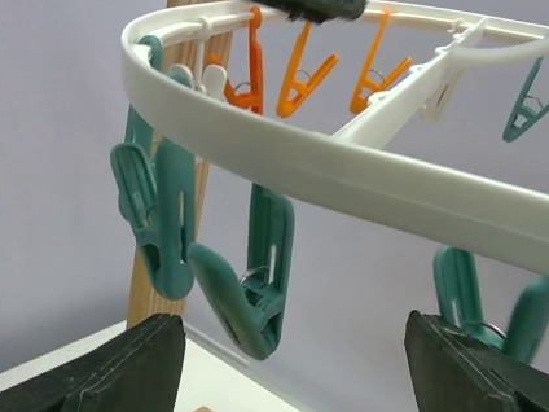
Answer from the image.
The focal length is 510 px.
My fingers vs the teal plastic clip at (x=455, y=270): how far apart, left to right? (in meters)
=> Right: 0.042 m
